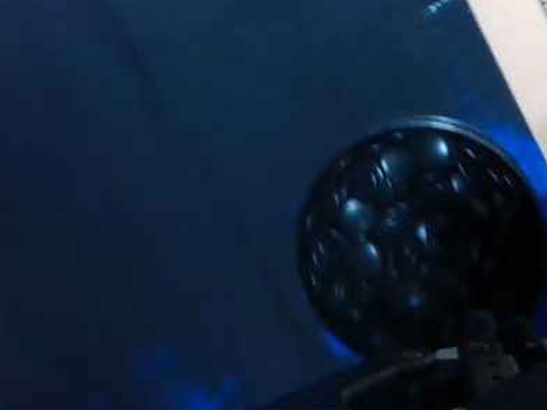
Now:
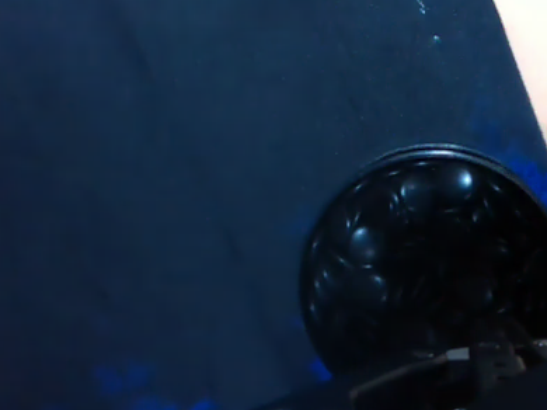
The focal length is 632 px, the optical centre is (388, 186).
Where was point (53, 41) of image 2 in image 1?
[59, 60]
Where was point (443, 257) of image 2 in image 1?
[429, 222]
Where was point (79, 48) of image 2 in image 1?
[82, 64]
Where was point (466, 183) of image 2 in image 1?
[442, 150]
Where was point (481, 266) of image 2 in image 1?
[464, 227]
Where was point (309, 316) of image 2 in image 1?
[310, 288]
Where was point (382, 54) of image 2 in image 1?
[357, 39]
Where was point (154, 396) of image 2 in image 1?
[183, 377]
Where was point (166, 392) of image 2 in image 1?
[193, 372]
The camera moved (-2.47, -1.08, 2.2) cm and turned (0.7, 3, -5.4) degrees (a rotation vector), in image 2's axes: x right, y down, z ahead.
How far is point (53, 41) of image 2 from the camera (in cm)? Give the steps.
In image 1: (59, 60)
Lens distortion: small
Without the rotation = (59, 60) rotated by (-0.7, -3, 5.4) degrees = (30, 32)
Parallax in x = 30 - 53 = -23 px
Pixels from centre = 30 - 388 = -358 px
Depth = (focal length × move right - pixels from centre × move ahead) / parallax = (632 × (-2.47) - (-358) × 2.2) / (-23) = (-1561.04 - (-787.6)) / (-23) = -773.44 / (-23) = 33.6 cm
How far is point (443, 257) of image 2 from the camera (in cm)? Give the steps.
In image 1: (429, 222)
Lens distortion: small
Without the rotation = (429, 222) rotated by (-0.7, -3, 5.4) degrees = (392, 232)
Parallax in x = 392 - 443 = -51 px
Pixels from centre = 392 - 388 = 4 px
Depth = (focal length × move right - pixels from centre × move ahead) / parallax = (632 × (-2.47) - 4 × 2.2) / (-51) = (-1561.04 - 8.8) / (-51) = -1569.84 / (-51) = 30.8 cm
